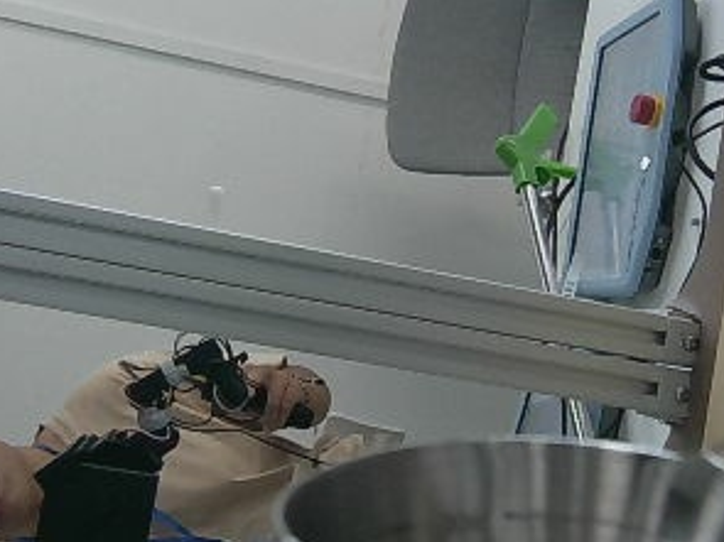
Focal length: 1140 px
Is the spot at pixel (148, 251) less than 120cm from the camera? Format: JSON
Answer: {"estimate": true}
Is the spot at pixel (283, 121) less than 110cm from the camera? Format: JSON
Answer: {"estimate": false}
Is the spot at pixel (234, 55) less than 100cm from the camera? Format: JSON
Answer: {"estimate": false}
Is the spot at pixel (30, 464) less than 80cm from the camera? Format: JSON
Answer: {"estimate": false}
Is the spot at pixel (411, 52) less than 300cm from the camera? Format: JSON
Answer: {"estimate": true}
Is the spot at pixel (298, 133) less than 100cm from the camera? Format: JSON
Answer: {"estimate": false}
